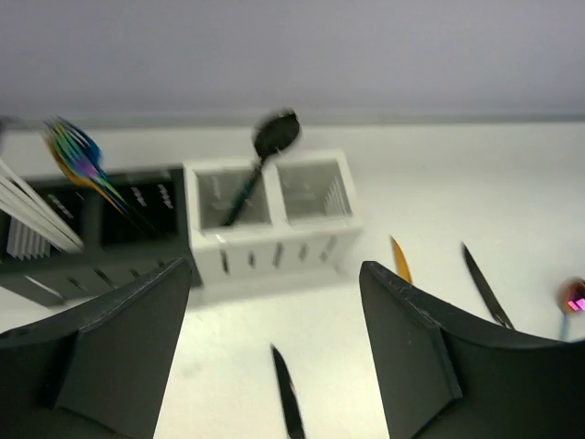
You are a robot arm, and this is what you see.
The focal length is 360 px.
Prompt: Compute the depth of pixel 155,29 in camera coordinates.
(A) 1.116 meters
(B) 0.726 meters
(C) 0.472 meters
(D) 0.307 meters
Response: C

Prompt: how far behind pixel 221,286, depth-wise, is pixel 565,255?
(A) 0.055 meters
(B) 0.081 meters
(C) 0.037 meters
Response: B

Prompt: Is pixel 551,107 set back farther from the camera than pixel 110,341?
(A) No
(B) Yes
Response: B

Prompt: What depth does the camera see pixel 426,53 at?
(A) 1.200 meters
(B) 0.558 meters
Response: B

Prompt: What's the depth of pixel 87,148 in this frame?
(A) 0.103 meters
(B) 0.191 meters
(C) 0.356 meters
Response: C

